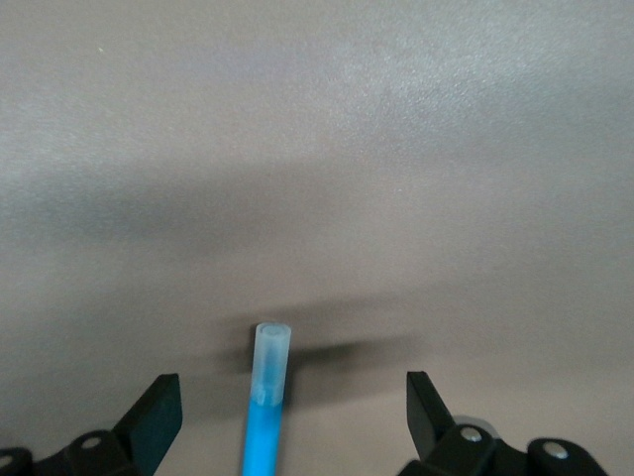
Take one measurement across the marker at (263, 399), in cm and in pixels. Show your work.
True span ≈ 1.5 cm
Opposite edges: (249, 398), (283, 401)
Apparent span = √((283 - 249)² + (401 - 398)²) = 34 px
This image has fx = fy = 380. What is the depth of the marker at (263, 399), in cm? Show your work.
Depth = focal length · true span / apparent span = 380 · 1.5 / 34 = 16.8 cm
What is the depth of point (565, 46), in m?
0.151
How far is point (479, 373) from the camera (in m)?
0.185
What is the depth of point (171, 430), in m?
0.139
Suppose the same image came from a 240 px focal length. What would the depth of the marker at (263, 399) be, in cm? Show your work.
Depth = focal length · true span / apparent span = 240 · 1.5 / 34 = 10.6 cm
